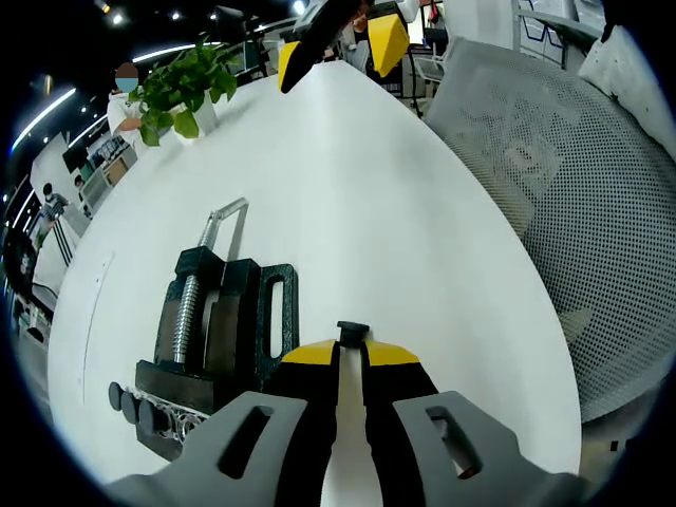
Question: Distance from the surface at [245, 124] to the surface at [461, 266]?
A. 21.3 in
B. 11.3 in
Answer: A

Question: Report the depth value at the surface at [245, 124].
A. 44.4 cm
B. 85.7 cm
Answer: A

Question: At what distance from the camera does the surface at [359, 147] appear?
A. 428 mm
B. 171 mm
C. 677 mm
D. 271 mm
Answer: D

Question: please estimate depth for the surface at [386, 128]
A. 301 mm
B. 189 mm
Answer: A

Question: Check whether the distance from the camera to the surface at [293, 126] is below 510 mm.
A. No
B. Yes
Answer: B

